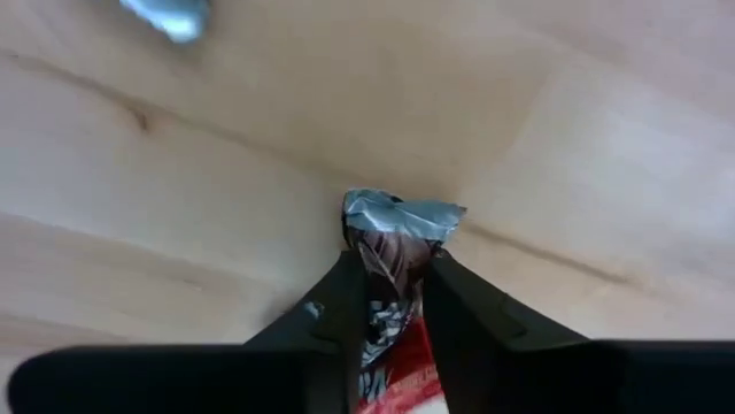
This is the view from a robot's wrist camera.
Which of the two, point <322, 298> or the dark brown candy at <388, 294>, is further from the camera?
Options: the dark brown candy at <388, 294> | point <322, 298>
the dark brown candy at <388, 294>
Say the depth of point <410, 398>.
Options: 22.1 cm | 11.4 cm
11.4 cm
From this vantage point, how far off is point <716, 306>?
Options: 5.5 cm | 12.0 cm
12.0 cm
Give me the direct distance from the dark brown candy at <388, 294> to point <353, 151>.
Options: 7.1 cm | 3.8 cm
3.8 cm
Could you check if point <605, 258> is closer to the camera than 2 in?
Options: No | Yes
No
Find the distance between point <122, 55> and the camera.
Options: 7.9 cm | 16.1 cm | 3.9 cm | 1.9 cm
7.9 cm
